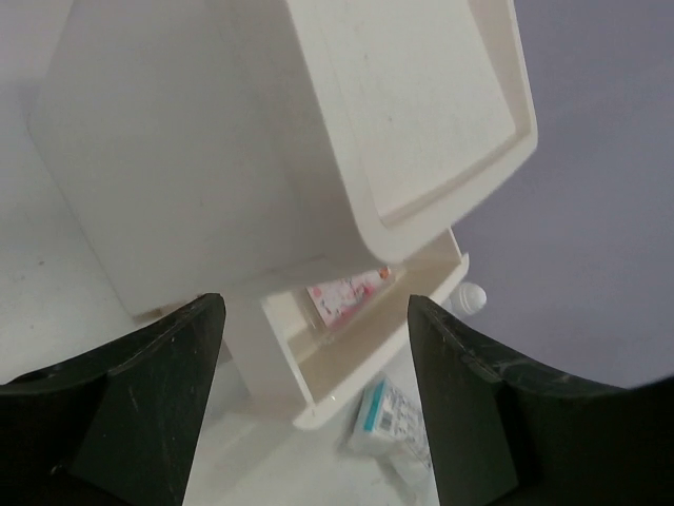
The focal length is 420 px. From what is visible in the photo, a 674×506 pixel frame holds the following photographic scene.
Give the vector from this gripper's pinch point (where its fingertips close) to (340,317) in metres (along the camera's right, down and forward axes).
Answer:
(0.016, 0.038, 0.227)

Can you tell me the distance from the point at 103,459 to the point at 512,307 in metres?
0.63

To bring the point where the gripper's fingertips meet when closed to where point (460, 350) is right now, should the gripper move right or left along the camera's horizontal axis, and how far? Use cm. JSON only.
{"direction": "right", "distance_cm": 3.5}

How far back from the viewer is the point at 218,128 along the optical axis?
167 millimetres

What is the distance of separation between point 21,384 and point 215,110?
123mm

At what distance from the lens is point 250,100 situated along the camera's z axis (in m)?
0.15

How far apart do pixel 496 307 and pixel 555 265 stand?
0.11 metres

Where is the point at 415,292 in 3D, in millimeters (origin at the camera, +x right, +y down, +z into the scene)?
(82, 34, 396)

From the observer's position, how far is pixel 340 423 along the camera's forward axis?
453 mm

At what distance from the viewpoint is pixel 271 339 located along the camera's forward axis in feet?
0.78

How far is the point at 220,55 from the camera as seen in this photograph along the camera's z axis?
0.15 metres

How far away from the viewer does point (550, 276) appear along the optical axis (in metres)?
0.57

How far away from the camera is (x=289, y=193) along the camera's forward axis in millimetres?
162

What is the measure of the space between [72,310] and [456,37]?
341 mm

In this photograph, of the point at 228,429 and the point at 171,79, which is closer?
the point at 171,79

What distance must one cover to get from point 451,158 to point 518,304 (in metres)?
0.44

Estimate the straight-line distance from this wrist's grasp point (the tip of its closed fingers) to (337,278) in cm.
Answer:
2.8

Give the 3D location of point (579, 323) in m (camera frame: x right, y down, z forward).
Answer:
(0.347, 0.091, 0.567)

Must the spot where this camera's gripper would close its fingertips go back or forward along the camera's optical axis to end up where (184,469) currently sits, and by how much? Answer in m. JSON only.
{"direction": "back", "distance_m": 0.037}

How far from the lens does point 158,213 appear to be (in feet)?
0.74

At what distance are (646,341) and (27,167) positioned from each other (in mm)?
690

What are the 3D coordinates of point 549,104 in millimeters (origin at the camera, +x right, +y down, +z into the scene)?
(275, -190, 511)

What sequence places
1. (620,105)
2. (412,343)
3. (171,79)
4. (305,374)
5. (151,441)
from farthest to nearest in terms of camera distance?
1. (620,105)
2. (305,374)
3. (171,79)
4. (412,343)
5. (151,441)

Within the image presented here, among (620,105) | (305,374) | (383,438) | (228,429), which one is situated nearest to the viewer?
(305,374)

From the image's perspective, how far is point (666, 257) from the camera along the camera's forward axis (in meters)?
0.48

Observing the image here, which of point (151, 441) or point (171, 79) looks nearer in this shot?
point (151, 441)

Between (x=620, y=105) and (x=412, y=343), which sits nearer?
(x=412, y=343)
